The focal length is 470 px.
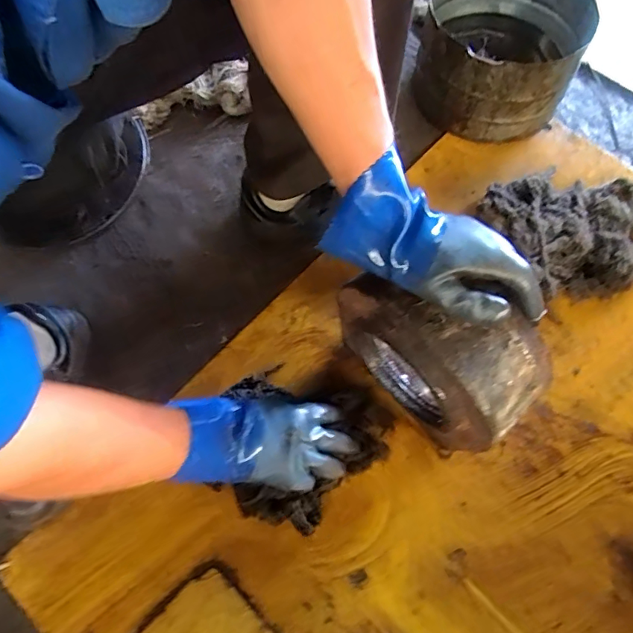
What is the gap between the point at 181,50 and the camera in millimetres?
420

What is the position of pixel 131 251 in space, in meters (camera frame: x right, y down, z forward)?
(-0.277, -0.098, 0.719)

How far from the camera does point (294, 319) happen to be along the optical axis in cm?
67.3

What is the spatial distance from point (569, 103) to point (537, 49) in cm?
10.5

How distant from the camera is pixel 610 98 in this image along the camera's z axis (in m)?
0.740

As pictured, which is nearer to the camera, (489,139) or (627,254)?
(627,254)

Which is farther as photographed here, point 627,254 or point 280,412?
point 627,254

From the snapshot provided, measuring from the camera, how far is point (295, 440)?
52.9cm

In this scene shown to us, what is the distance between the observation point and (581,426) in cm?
60.7

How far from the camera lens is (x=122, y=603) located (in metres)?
0.558

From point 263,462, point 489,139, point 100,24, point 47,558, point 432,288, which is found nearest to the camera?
point 100,24

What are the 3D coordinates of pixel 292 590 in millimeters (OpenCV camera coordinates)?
(-27, 320, 558)

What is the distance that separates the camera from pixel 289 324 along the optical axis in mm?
672

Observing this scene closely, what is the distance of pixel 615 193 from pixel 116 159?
67.4 centimetres

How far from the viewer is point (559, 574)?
21.80 inches

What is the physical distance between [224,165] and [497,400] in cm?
56.1

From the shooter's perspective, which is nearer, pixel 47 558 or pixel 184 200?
pixel 47 558

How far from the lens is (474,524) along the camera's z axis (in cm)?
58.2

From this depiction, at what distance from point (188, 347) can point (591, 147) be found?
0.673 meters

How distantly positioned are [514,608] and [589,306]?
0.398m

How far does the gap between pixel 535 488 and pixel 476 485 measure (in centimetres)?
7.3

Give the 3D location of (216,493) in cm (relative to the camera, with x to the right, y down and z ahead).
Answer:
(-12.4, 22.1, 59.7)

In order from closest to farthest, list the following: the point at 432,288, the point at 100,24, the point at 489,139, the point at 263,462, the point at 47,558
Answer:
the point at 100,24 → the point at 432,288 → the point at 263,462 → the point at 47,558 → the point at 489,139
